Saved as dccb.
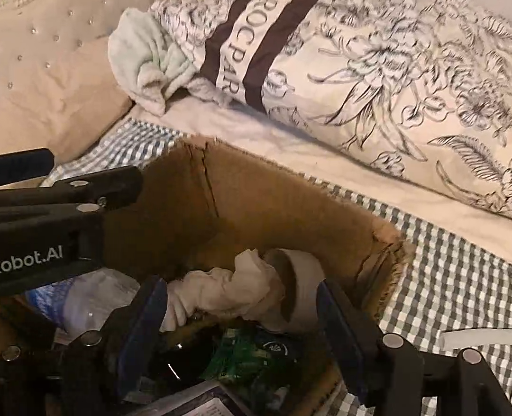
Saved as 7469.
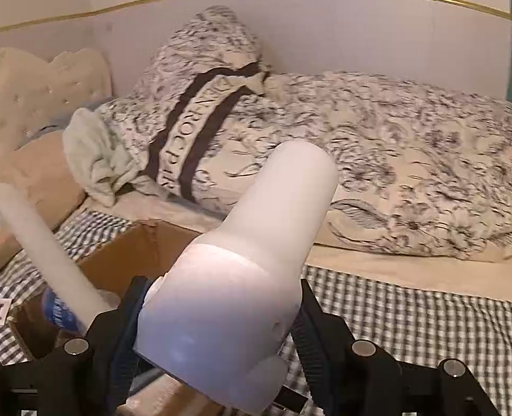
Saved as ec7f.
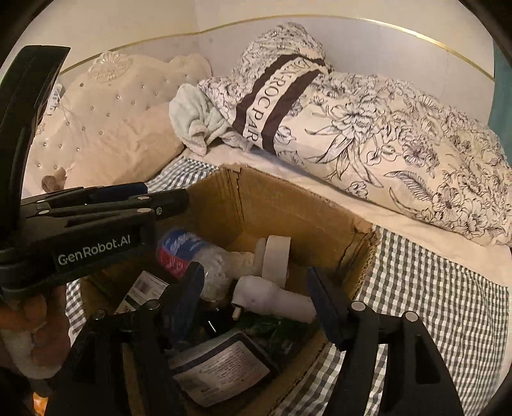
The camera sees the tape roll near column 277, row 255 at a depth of 24.7 centimeters.
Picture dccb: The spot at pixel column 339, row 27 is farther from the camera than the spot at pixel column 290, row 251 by 10.5 centimeters.
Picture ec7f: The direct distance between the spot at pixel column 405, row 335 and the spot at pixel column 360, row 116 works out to 45.2 centimeters.
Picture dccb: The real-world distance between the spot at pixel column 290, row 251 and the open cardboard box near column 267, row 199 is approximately 5.2 centimeters.
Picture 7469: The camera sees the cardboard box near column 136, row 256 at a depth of 47.3 centimeters.
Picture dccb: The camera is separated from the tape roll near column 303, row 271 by 25.4 centimeters.
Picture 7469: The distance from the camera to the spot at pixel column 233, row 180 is 63.9 centimeters.
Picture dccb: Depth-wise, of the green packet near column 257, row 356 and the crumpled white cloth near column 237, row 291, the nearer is the green packet.
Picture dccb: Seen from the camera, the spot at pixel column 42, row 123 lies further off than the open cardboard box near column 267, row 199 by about 18.3 centimeters.
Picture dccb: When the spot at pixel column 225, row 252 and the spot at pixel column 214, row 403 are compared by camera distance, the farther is the spot at pixel column 225, row 252.
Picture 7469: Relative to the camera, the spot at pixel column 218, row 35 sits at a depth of 92.9 centimeters.
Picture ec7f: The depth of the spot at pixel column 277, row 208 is 26.9 centimeters.
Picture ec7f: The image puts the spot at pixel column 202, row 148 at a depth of 60.9 centimeters.
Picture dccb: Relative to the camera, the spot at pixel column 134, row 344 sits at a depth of 7.7 centimeters.
